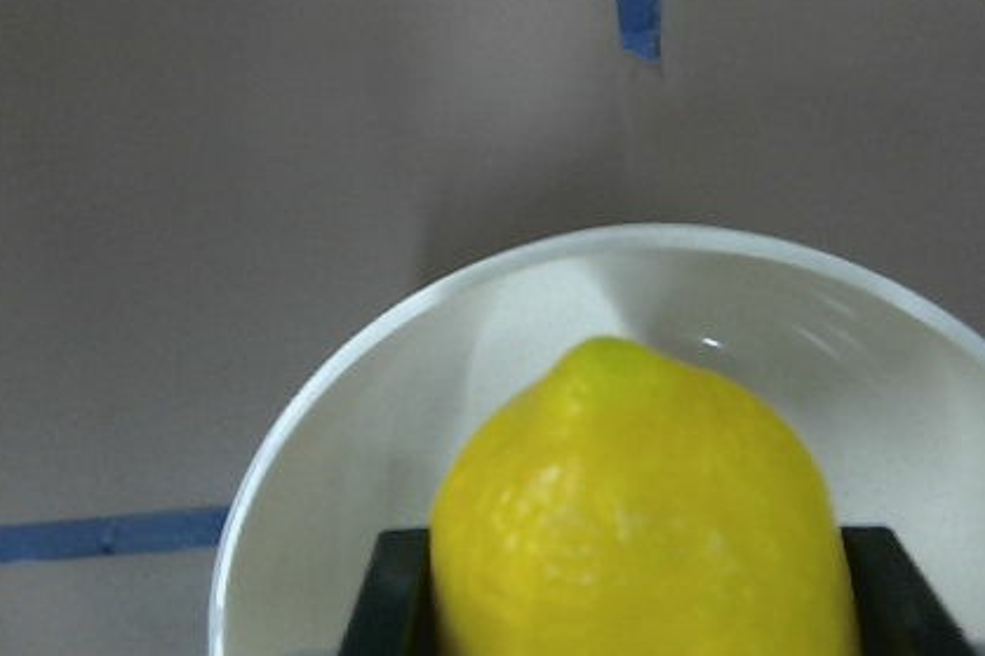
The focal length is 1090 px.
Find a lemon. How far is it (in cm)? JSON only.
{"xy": [645, 584], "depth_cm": 12.7}
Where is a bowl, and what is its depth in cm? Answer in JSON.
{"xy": [936, 443], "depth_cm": 22.5}
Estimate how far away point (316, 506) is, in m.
0.201
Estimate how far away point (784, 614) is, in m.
0.129
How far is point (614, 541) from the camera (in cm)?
12.9
